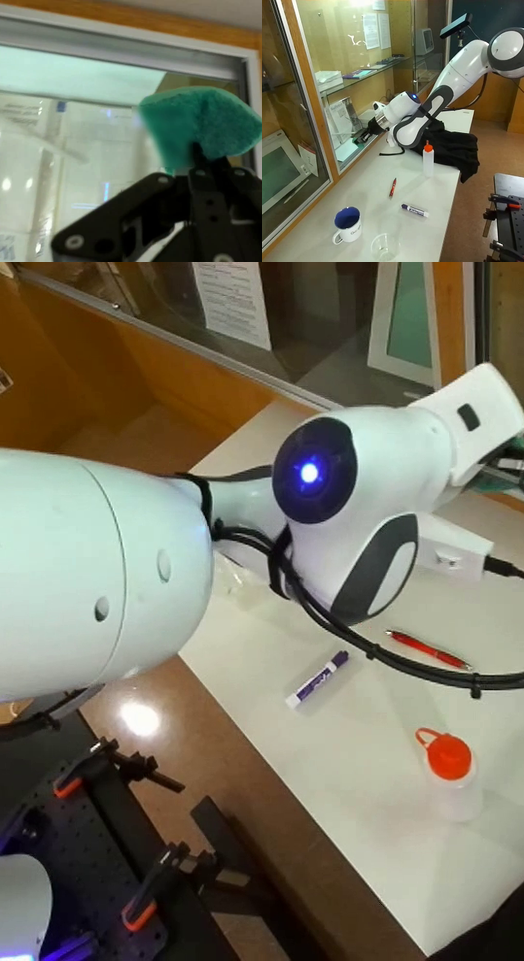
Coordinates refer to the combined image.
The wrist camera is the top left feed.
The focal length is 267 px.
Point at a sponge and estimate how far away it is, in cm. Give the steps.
Pixel: (207, 120)
Opposite edges: (151, 135), (253, 110)
Size in the image = √((253 − 151)² + (135 − 110)²) = 105 px
Actual size ≈ 6.0 cm
Depth = focal length × actual size ÷ size in the image = 267 × 6.0 ÷ 105 = 15.3 cm
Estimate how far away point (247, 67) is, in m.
0.286
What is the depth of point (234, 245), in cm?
7.5
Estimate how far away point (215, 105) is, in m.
0.151
